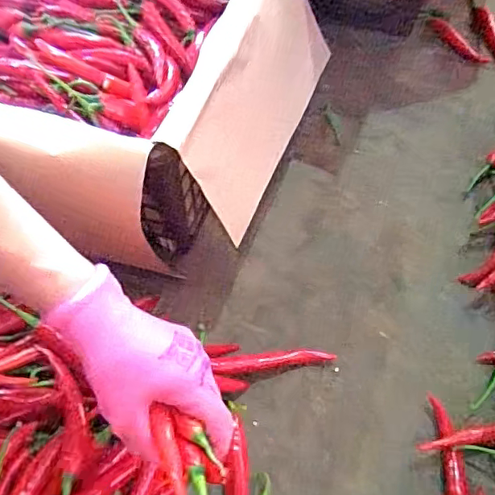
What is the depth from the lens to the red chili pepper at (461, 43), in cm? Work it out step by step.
Edge pixels: (429, 16), (482, 64)
Physical span across the view: about 10.5 cm
Apparent span = sqrt((482 - 429)^2 + (64 - 16)^2) = 72 px
Focal length: about 530 px
Depth = focal length * physical span / apparent span = 530 * 10.5 / 72 = 77.3 cm
